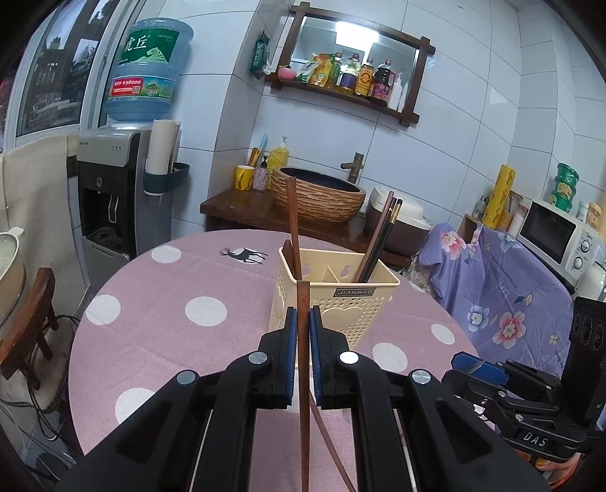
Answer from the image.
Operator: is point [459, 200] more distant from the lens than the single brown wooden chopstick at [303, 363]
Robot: Yes.
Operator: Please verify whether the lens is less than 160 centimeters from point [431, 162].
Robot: Yes.
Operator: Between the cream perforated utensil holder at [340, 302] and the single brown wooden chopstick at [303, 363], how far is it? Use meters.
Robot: About 0.146 meters.
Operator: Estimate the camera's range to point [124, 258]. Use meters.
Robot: About 0.634 meters.
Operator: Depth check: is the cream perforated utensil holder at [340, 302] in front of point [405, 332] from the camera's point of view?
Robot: Yes.
